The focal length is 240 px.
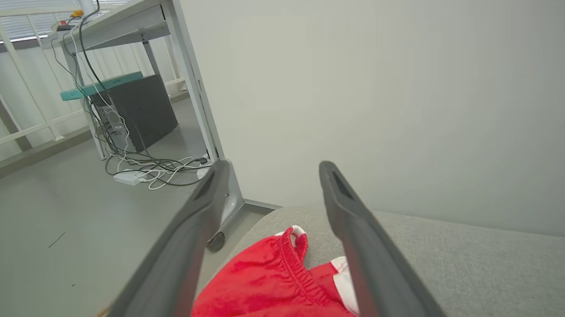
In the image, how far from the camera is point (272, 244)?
26.7 centimetres

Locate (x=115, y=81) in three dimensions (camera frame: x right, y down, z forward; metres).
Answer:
(-1.035, -0.481, 1.414)

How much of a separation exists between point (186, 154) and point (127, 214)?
0.49m

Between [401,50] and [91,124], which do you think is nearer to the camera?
[401,50]

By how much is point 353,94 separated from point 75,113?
8.857 feet

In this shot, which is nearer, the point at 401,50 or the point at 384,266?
the point at 384,266

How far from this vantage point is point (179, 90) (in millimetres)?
3117

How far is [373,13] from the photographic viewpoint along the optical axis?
0.42 metres

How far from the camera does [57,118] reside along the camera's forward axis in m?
2.04

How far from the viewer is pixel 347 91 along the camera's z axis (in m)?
0.51

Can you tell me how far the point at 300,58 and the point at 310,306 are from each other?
1.557ft

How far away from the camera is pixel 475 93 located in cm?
40.6

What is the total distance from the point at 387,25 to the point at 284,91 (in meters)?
0.26

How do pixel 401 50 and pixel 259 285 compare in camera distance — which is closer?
pixel 259 285

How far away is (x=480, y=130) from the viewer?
0.43 meters

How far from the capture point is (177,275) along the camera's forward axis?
63 mm

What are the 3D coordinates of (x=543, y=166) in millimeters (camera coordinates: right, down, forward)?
(478, 15, 409)
